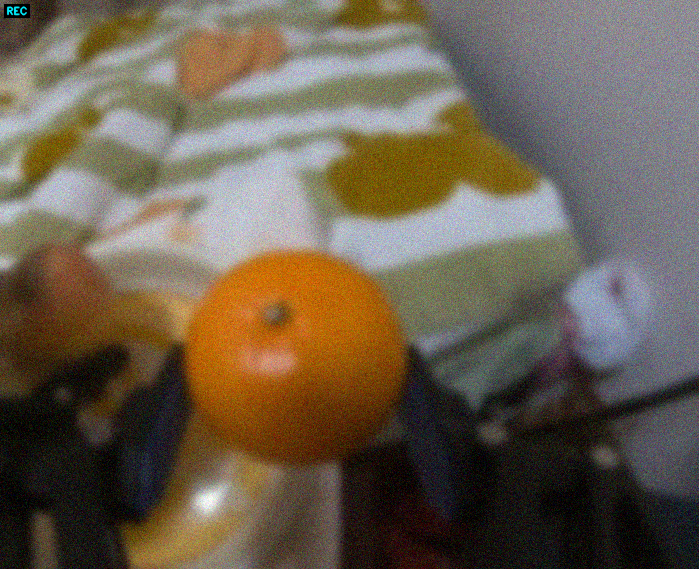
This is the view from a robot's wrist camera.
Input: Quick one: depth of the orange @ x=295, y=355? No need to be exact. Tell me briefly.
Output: Estimated at 9 cm.
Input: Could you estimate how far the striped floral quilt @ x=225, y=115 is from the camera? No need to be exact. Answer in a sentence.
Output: The camera is 60 cm from the striped floral quilt @ x=225, y=115.
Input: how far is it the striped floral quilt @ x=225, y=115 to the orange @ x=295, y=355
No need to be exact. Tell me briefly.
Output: About 62 cm apart.
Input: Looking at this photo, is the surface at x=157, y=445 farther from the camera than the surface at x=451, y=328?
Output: No.
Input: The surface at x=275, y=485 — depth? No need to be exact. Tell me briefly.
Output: About 17 cm from the camera.
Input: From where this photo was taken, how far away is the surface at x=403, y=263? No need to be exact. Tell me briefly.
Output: Around 38 cm.
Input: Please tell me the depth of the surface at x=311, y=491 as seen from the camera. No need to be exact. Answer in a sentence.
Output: It's 17 cm away.
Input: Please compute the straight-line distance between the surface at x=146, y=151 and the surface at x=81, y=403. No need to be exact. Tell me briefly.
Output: Around 51 cm.
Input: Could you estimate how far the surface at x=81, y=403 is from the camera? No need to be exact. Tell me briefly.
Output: Around 14 cm.
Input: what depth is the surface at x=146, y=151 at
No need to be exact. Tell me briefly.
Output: Close to 53 cm.
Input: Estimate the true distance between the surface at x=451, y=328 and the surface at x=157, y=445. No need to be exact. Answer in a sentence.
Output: I'd say 34 cm.
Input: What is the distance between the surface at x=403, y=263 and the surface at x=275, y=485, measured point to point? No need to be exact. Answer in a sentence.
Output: It's about 25 cm.
